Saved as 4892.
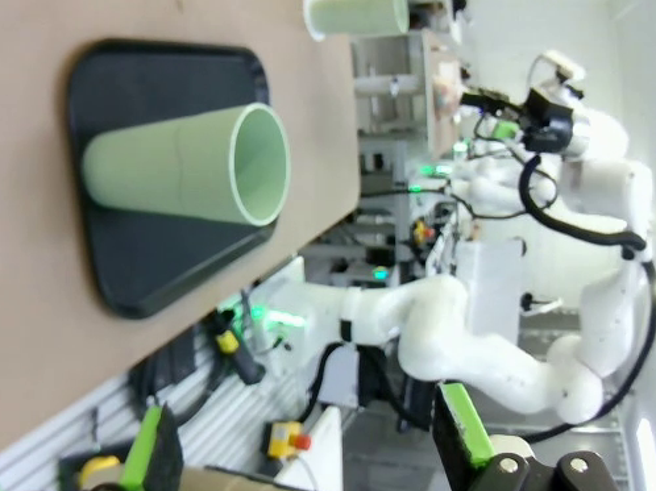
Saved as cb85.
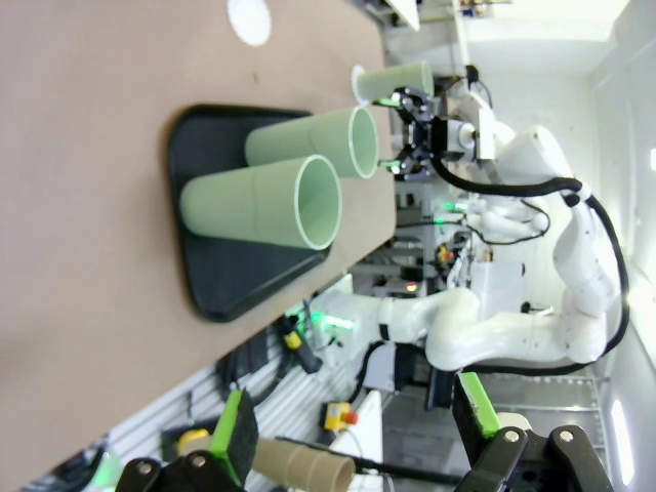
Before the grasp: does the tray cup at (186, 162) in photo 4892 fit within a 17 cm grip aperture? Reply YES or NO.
YES.
